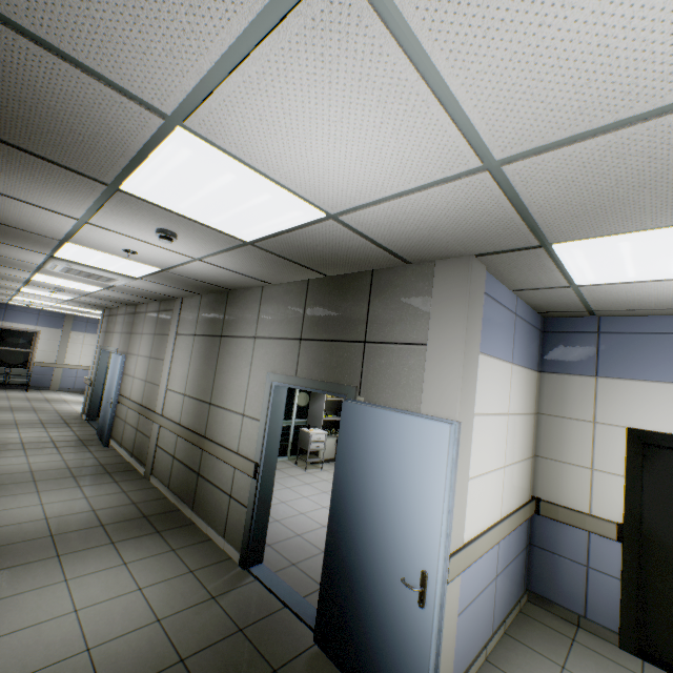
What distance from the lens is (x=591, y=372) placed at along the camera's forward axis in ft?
12.4

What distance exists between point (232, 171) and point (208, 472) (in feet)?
13.6

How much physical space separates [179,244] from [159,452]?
4293mm

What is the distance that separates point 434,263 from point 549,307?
1824mm

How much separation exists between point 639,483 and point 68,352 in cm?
1856

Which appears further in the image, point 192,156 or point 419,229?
point 419,229

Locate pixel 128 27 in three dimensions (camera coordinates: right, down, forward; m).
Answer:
(-0.66, -0.98, 1.06)

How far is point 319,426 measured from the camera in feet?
27.4

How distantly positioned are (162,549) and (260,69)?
15.5 feet

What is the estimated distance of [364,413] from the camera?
2.83 metres

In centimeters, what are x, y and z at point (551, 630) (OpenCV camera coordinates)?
(217, 296, 339)

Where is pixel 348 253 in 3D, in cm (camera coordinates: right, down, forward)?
(10, -69, 283)

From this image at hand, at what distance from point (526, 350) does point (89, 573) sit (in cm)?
507

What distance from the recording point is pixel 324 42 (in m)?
1.03

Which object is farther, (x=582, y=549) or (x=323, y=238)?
(x=582, y=549)

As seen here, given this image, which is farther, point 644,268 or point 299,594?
point 299,594

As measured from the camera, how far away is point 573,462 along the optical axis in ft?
12.3

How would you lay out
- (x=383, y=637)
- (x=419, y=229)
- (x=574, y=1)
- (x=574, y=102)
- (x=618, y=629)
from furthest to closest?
1. (x=618, y=629)
2. (x=383, y=637)
3. (x=419, y=229)
4. (x=574, y=102)
5. (x=574, y=1)

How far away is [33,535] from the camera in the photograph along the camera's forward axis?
3869mm

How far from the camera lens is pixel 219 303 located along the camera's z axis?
5.25 m

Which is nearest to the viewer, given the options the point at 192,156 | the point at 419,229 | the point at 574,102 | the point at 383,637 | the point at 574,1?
the point at 574,1

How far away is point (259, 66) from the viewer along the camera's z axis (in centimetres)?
114

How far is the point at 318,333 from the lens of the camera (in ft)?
11.7
